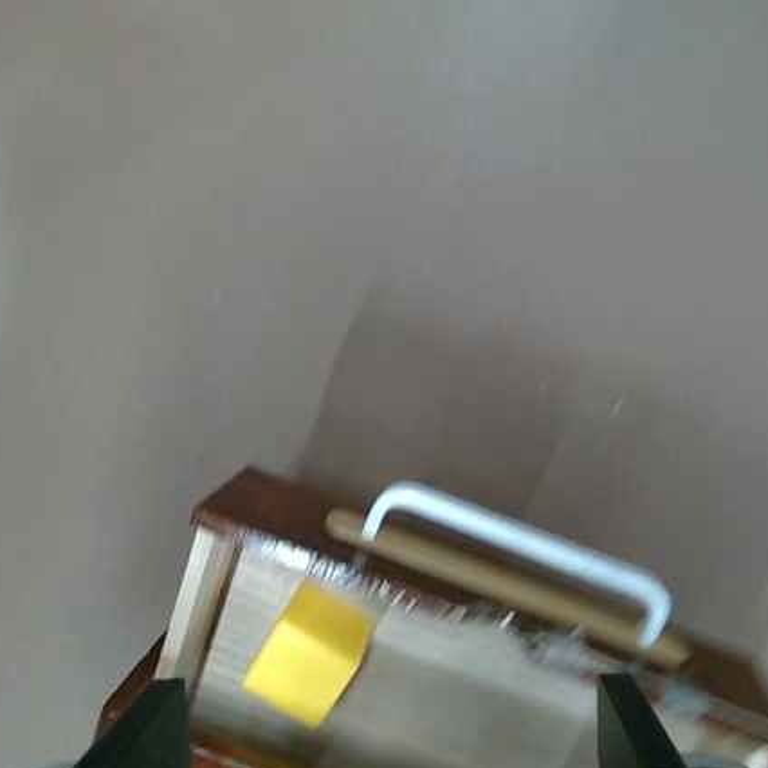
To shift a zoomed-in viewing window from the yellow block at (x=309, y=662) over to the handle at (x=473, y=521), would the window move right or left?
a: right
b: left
a
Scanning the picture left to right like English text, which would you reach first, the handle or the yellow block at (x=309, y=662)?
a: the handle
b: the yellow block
b
